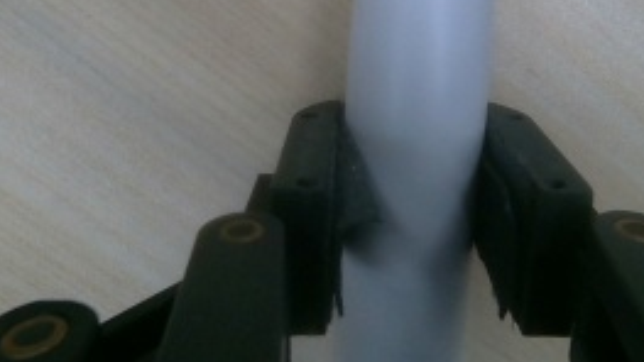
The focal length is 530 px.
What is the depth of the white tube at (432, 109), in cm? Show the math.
Real size ≈ 2.3 cm
Opposite edges: (345, 105), (485, 112)
Size in pixels = √((485 − 345)² + (112 − 105)²) = 140 px
Depth = focal length × real size / size in pixels = 530 × 2.3 / 140 = 8.7 cm
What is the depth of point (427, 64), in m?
0.081
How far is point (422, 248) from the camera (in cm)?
8.6
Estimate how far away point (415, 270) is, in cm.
8.6
